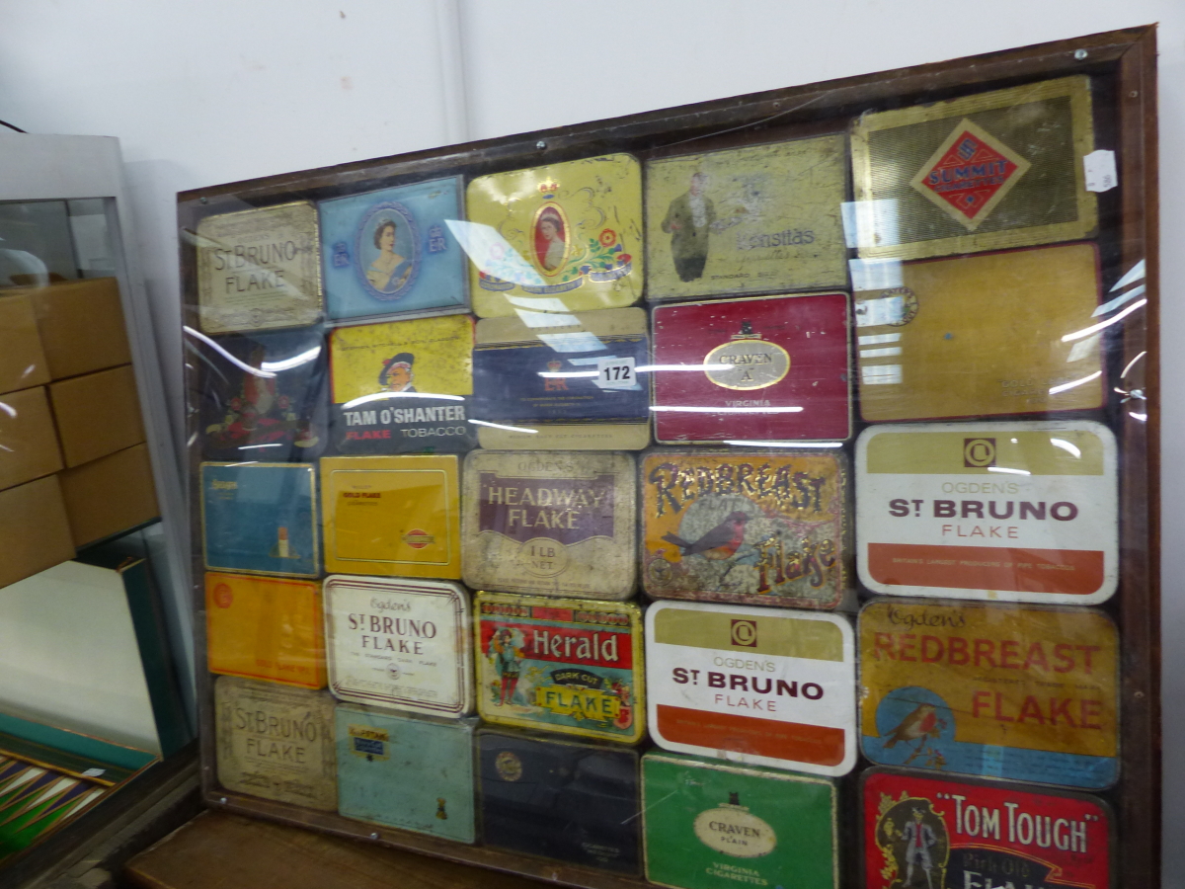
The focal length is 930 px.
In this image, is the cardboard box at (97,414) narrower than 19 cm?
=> Yes.
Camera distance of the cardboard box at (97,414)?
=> Roughly 94.0 cm.
